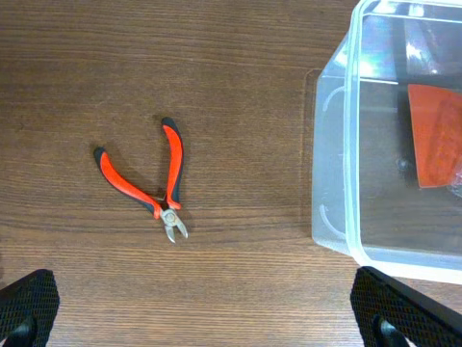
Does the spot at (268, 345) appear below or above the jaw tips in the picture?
In the picture, the spot at (268, 345) is below the jaw tips.
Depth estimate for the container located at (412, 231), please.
Looks like 28.3 centimetres.
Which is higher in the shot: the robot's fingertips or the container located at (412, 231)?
In the shot, the container located at (412, 231) appears higher than the robot's fingertips.
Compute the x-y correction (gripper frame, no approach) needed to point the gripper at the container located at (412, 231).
Move 18.7 centimetres right and 9.9 centimetres down.
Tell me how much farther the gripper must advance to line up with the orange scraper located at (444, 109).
Still 22.7 centimetres.
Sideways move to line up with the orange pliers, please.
It comes to 3.5 centimetres left.
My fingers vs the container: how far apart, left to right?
Estimate: 18.7 centimetres right.
